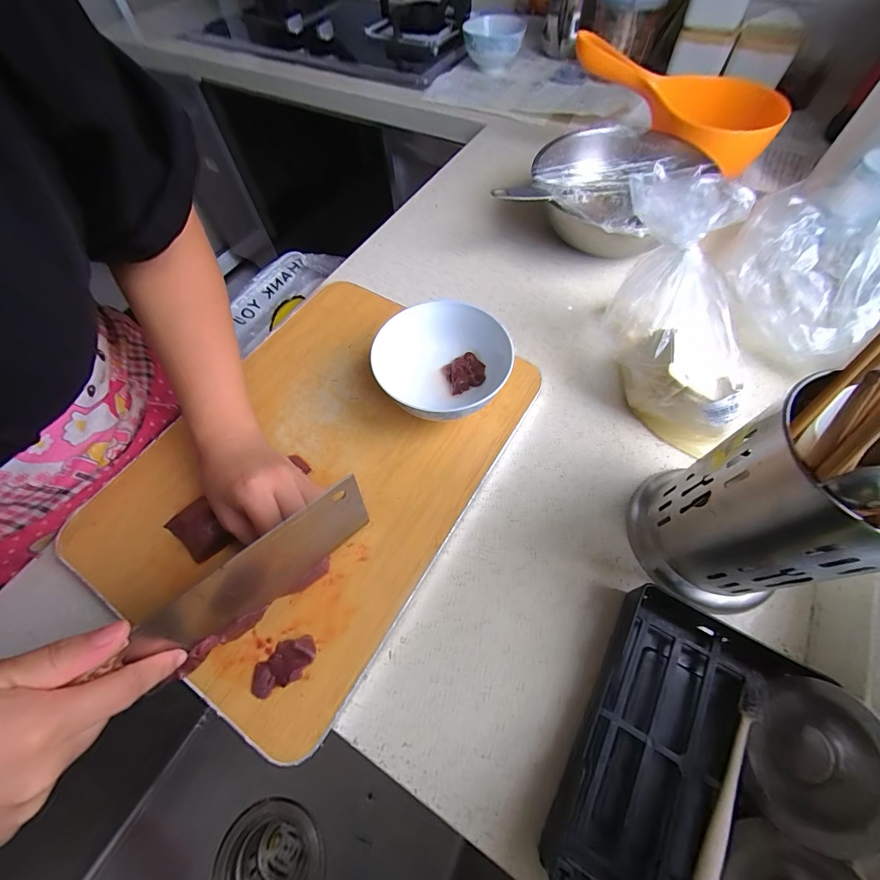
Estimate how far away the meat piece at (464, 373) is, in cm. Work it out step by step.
Edges: (446, 381), (484, 364)
Physical size ≈ 4.1 cm
Size in pixels = √((484 − 446)² + (381 − 364)²) = 42 px
Focal length ≈ 380 px
Depth = focal length × physical size / size in pixels = 380 × 4.1 / 42 = 37.1 cm
